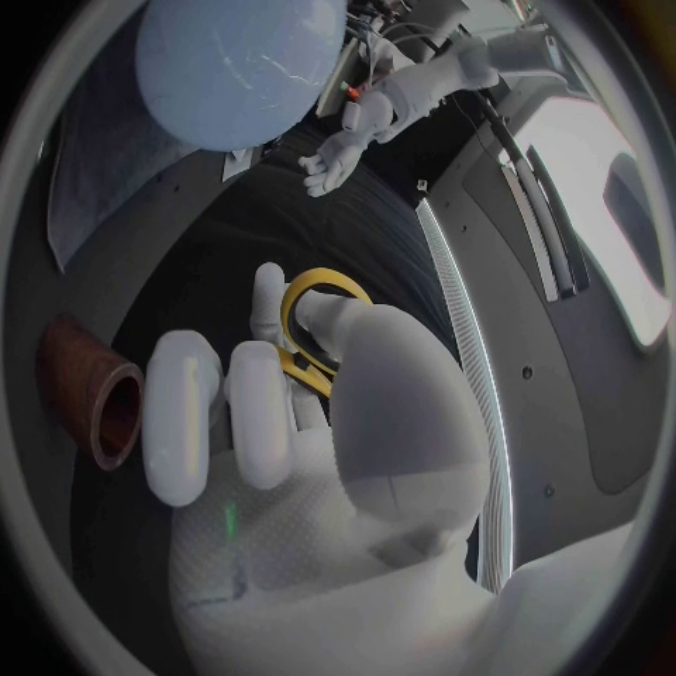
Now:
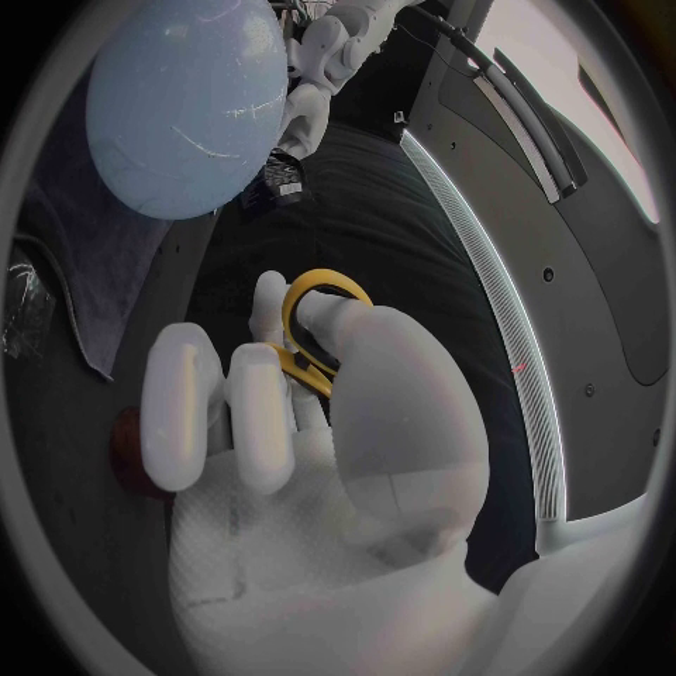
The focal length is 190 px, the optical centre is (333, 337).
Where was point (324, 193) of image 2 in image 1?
[334, 221]
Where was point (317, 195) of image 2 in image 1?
[328, 220]
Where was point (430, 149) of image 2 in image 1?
[442, 224]
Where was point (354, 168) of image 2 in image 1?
[368, 211]
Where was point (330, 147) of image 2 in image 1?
[352, 184]
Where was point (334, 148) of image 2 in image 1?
[355, 186]
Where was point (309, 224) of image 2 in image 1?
[311, 243]
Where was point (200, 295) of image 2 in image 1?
[187, 259]
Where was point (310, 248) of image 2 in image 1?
[306, 265]
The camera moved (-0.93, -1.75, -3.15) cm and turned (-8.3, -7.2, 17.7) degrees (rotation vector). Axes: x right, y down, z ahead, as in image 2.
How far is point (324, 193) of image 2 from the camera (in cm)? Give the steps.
In image 1: (334, 221)
Lens distortion: too large to triangulate
Depth by eye ≈ 108.3 cm
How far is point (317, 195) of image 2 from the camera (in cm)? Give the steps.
In image 1: (328, 220)
Lens distortion: too large to triangulate
Depth by eye ≈ 105.8 cm
